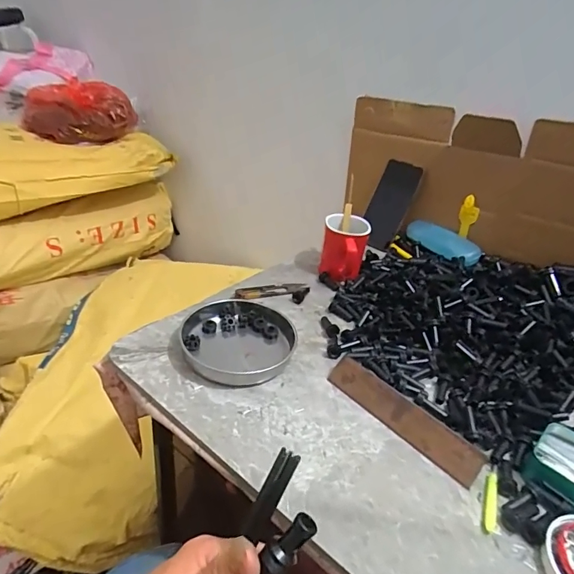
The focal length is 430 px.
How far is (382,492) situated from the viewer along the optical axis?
1.330 feet

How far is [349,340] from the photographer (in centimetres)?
57.8

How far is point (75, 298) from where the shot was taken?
116.6cm

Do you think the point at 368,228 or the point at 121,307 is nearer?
the point at 368,228

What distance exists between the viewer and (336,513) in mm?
381

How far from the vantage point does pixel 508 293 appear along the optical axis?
66.2cm

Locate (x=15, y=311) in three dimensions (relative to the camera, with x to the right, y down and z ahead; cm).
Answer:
(-67.9, 6.2, 108.1)

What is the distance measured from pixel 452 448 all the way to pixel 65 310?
1.04 m

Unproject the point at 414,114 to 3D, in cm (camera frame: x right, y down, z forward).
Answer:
(24.2, -32.7, 81.6)

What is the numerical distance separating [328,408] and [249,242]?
1019mm

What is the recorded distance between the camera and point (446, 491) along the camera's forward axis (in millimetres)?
413

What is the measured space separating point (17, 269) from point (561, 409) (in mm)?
1123

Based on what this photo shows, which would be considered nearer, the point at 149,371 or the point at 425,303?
the point at 149,371

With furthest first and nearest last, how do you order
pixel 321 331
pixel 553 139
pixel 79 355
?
pixel 79 355 > pixel 553 139 > pixel 321 331

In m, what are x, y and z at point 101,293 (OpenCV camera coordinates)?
(-0.489, 0.017, 1.139)

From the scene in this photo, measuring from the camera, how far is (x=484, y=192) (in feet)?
2.56

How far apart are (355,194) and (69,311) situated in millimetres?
805

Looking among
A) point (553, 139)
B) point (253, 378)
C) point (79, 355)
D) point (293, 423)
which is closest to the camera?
point (293, 423)

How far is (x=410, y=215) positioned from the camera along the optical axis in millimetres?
877

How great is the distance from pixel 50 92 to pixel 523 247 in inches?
49.97

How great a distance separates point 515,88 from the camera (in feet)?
2.40

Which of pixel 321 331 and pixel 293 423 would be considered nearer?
pixel 293 423

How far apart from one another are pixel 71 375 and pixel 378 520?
85.6 cm
